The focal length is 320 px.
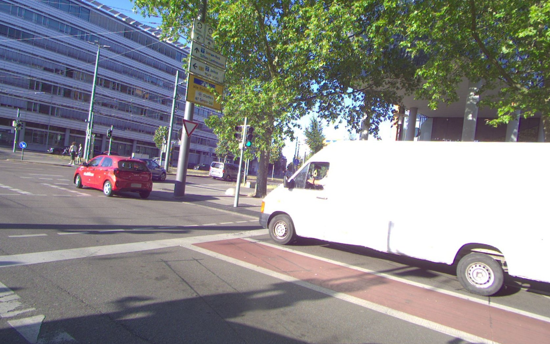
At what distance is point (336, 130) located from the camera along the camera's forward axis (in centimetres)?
1787

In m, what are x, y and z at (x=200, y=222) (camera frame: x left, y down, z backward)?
(2.10, 1.39, -9.27)

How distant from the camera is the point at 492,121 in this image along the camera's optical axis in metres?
11.2

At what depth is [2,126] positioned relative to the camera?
50915mm

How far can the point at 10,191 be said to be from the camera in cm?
1048

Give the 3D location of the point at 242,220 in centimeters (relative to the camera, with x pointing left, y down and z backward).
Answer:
(108, 153, -1064)

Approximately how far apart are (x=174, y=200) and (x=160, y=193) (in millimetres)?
2119

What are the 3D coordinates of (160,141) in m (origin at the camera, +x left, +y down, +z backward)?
(17.18, -4.35, -49.29)

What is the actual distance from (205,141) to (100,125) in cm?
2519

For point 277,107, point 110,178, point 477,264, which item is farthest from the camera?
point 277,107

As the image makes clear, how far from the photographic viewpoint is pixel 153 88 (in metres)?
67.1

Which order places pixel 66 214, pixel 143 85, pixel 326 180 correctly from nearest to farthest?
pixel 326 180, pixel 66 214, pixel 143 85

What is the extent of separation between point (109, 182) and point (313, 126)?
29270 millimetres

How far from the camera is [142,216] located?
9.04m

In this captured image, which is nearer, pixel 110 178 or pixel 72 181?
pixel 110 178

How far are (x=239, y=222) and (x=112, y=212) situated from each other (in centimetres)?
353

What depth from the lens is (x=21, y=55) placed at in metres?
50.2

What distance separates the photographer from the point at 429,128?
3918cm

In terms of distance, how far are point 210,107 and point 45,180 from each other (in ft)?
26.0

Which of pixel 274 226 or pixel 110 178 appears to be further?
pixel 110 178

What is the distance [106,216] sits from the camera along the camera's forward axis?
27.4ft

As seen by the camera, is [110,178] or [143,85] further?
[143,85]

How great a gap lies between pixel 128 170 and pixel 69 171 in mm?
12708
